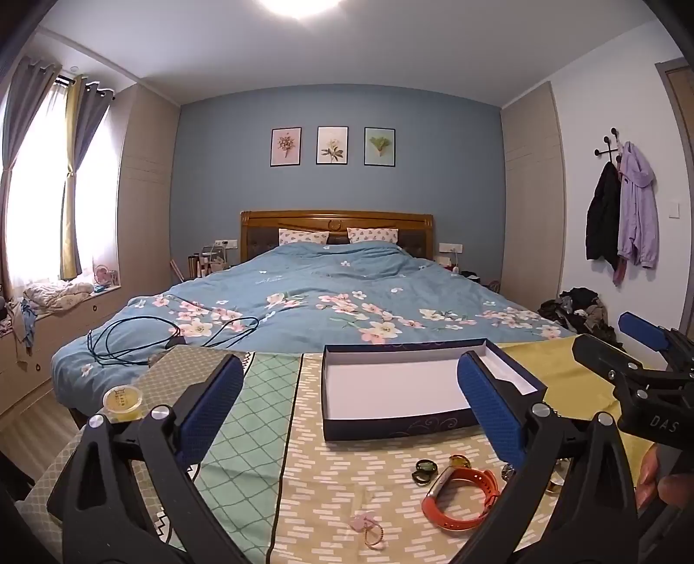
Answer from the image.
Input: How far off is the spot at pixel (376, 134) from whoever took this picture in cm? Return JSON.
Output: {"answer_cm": 229}
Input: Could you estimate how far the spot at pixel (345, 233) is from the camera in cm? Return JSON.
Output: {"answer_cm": 233}
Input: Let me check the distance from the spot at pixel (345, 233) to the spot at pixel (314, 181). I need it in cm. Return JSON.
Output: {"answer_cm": 59}
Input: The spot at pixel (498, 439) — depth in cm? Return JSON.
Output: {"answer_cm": 6}
